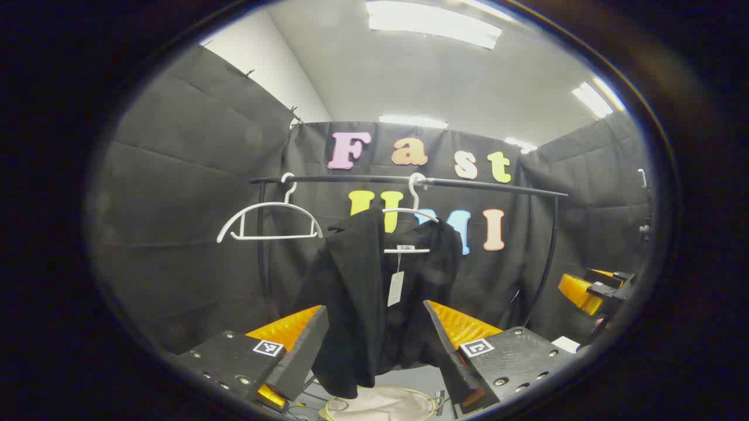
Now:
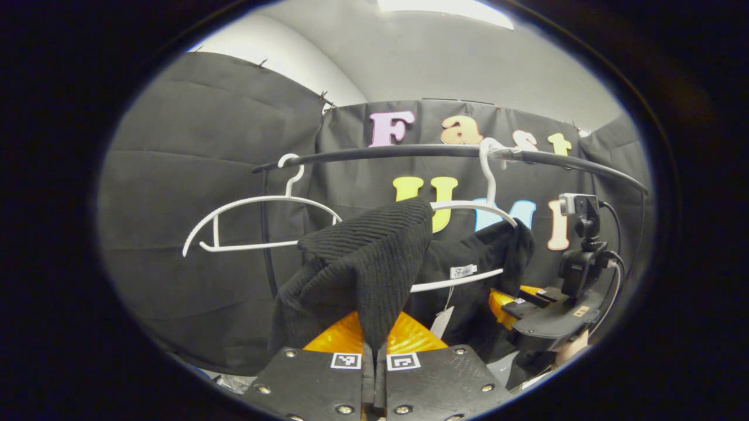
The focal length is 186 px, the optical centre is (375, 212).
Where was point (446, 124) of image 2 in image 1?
[397, 145]
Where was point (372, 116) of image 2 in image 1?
[334, 134]
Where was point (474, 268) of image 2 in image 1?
[412, 247]
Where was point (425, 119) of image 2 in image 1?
[380, 140]
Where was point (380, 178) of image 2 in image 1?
[337, 192]
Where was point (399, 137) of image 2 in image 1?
[356, 155]
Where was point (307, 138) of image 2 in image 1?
[275, 151]
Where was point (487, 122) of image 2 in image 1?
[434, 143]
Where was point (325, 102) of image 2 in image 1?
[293, 116]
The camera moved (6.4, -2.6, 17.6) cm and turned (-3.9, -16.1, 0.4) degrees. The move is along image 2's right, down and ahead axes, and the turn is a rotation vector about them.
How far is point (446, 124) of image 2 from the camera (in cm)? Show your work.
Match in image 1: (397, 145)
Lens distortion: too large to triangulate
Estimated depth ≈ 89.9 cm
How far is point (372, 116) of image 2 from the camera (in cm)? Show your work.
Match in image 1: (334, 134)
Lens distortion: too large to triangulate
Estimated depth ≈ 106.3 cm
